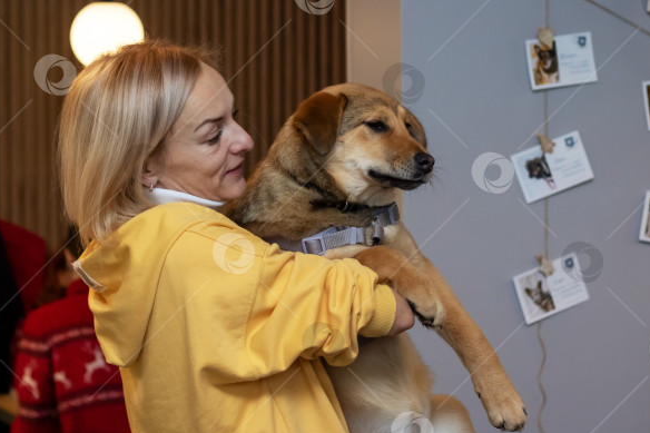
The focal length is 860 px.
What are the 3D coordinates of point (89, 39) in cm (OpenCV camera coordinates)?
(-104, -79, 377)

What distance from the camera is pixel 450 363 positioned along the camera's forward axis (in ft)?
8.34

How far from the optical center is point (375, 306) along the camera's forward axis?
1244 millimetres

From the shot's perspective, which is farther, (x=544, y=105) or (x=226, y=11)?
(x=226, y=11)

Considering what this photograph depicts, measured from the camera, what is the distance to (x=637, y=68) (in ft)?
8.91

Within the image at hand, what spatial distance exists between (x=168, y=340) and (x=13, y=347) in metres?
2.02

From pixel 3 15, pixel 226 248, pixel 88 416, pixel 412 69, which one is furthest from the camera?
pixel 3 15

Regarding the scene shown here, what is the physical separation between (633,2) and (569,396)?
1.24 meters

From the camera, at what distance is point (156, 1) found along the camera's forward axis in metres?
5.51

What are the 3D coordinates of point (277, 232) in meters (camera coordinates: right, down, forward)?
(-0.09, 0.03, 1.68)

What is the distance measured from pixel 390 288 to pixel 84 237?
48cm

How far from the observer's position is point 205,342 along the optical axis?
3.79 feet

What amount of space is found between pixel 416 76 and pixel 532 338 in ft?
2.86

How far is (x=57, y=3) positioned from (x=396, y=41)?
3.51 meters

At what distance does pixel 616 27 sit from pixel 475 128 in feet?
1.86

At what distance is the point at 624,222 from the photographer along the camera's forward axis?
2731 millimetres

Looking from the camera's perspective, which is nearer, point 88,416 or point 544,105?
point 88,416

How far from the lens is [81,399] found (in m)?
2.05

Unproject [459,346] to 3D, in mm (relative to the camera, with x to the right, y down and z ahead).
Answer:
(247, 240, 1610)

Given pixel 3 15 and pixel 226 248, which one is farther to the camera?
pixel 3 15

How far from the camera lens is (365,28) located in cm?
286

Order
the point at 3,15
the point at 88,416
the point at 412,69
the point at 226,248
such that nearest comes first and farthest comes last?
the point at 226,248
the point at 88,416
the point at 412,69
the point at 3,15

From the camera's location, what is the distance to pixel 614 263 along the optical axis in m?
2.72
